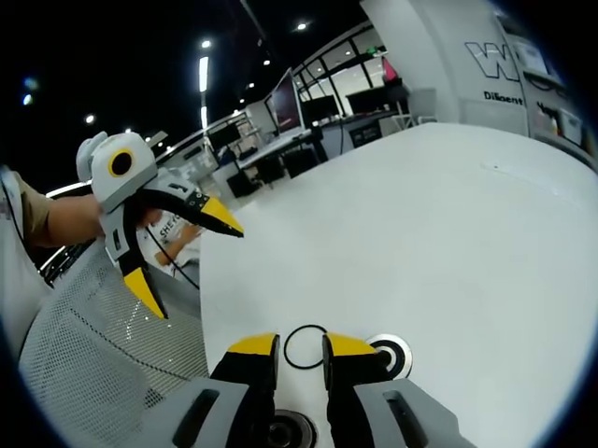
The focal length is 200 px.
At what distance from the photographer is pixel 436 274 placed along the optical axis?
156mm

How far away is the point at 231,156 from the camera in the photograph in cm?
315.7

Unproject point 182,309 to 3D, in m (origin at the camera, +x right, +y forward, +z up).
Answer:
(-0.175, 0.241, -0.107)

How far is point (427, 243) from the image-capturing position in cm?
19.2

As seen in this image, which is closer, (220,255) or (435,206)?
(435,206)

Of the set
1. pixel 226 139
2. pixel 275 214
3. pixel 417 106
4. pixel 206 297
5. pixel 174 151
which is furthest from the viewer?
pixel 174 151

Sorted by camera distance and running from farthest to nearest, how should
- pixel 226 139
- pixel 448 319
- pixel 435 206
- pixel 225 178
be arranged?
pixel 225 178
pixel 226 139
pixel 435 206
pixel 448 319

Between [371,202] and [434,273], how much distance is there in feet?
0.574

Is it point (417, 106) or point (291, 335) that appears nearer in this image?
point (291, 335)

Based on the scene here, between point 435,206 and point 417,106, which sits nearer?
point 435,206

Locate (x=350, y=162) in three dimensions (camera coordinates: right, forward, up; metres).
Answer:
(0.141, 0.521, 0.212)

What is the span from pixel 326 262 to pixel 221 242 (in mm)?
260

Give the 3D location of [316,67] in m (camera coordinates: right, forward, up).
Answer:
(0.306, 2.897, 3.445)

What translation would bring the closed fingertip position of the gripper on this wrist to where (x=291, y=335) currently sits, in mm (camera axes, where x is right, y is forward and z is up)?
(-13, 42, -29)

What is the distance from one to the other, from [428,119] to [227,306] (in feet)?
7.396

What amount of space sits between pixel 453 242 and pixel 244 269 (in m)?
0.282

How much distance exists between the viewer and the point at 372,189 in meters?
0.340

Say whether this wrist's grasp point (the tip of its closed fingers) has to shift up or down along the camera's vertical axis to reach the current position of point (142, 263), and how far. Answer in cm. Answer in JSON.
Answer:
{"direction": "up", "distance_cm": 3.9}

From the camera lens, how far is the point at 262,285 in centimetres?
24.2

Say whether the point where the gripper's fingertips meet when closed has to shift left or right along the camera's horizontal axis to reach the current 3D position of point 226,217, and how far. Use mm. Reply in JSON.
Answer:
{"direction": "left", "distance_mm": 73}

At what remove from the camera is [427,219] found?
0.220 metres

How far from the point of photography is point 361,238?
0.244 metres

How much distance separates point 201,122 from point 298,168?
10.127 ft

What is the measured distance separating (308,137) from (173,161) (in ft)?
14.902

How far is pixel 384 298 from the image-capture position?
0.164 m

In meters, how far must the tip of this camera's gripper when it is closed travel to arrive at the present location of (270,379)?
0.059

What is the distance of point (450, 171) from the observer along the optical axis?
11.57 inches
